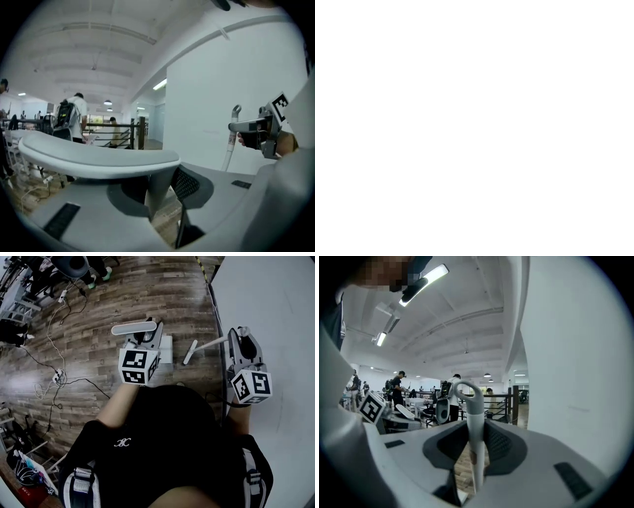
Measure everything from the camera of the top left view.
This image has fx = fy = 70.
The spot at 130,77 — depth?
around 359 centimeters
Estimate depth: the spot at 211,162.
around 55 centimeters
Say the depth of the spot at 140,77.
around 220 centimeters
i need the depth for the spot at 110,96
around 516 centimeters
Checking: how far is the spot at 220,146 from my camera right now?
around 50 centimeters
